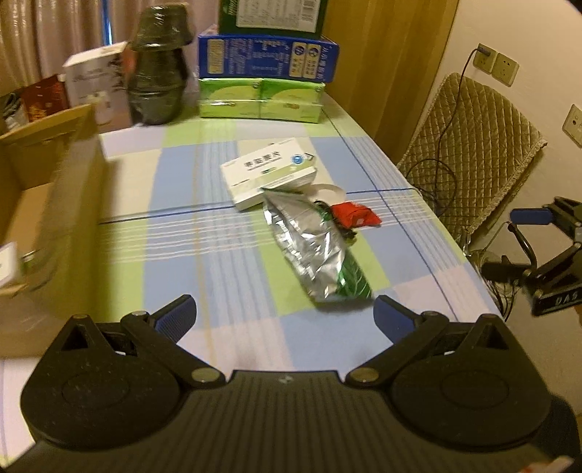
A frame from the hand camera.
pixel (418,292) depth estimate:
31.7 centimeters
distance camera to pixel (80,88):
37.4 centimeters
depth diff pixel (392,135) - pixel (230,40):
55.3 centimeters
camera-to-pixel (330,422) distance:
4.5 centimeters
far object pixel (92,144) vs pixel (430,102):
pixel (430,102)
line length pixel (430,102) to pixel (418,292):
86.7 centimeters
